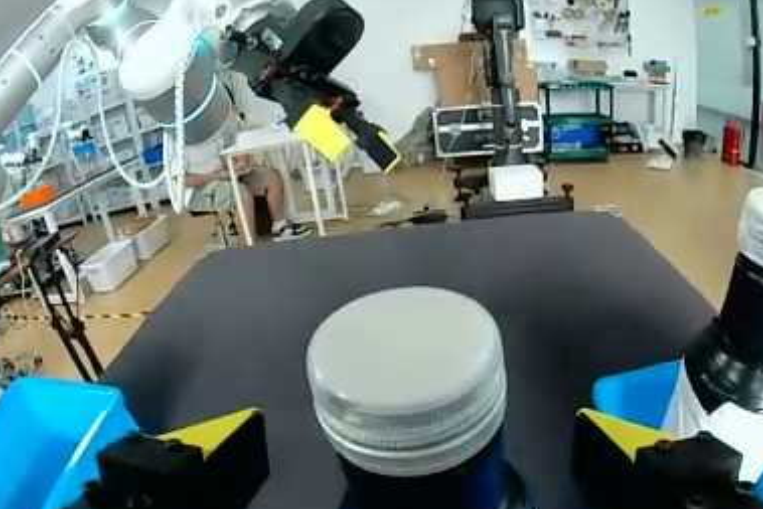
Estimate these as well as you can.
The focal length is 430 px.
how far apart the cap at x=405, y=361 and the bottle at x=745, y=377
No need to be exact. 0.13 meters
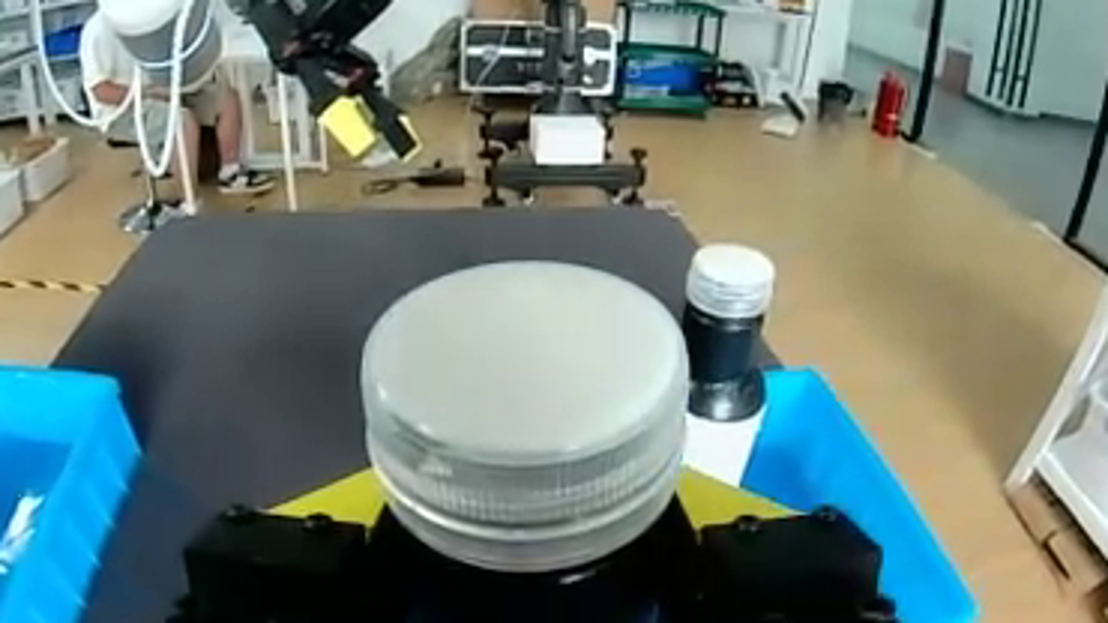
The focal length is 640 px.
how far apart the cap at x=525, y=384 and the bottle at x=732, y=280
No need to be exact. 0.22 meters
